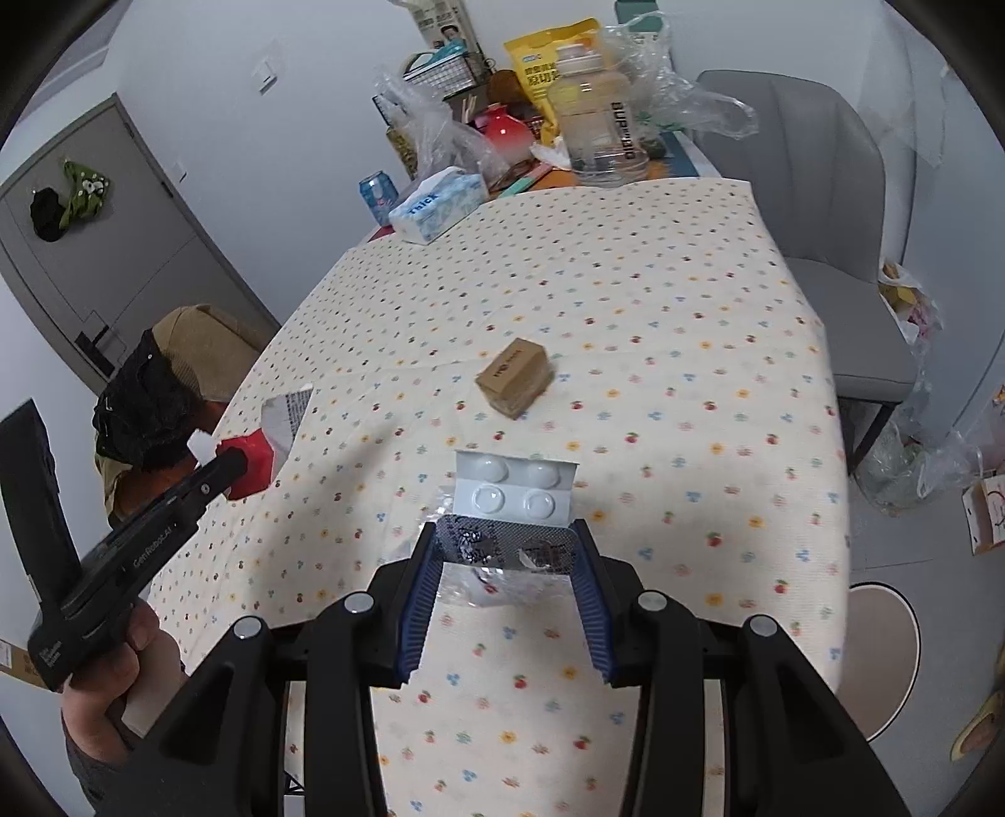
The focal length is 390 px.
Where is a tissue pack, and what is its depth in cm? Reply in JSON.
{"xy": [451, 194], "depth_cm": 49.6}
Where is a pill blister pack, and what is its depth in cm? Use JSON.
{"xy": [507, 489], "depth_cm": 12.4}
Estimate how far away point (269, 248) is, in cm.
128.9
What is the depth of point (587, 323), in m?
0.303
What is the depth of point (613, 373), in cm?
26.4
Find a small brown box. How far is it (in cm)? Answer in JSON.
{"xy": [518, 376], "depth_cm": 25.1}
